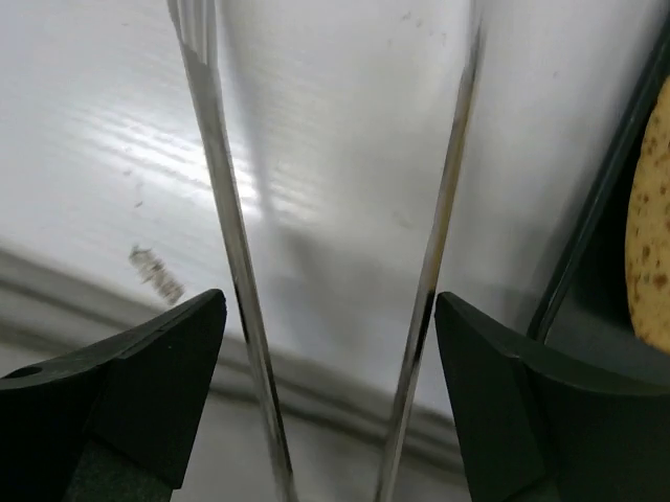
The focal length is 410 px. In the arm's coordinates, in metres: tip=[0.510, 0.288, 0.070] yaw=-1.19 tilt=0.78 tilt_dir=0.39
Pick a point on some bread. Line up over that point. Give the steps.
Bread: pixel (647, 225)
Going straight down, the gripper lands at: (333, 282)
Gap right in the image ≈ 0.126 m
Gap up in the image ≈ 0.026 m
Image right, in the arm's axes = (cos(yaw), sin(yaw)) = (cos(-1.19), sin(-1.19)) = (0.372, -0.928)
Image up, in the arm's axes = (-sin(yaw), cos(yaw)) = (0.928, 0.372)
Move = gap right · image right + gap up · image up = 0.126 · (0.372, -0.928) + 0.026 · (0.928, 0.372) = (0.071, -0.107) m
New position = tip + move = (0.510, 0.288) + (0.071, -0.107) = (0.581, 0.181) m
Length of the move = √(0.071² + (-0.107)²) = 0.128 m
Already lined up (within 0.02 m)? 0.128 ≥ 0.02, so no
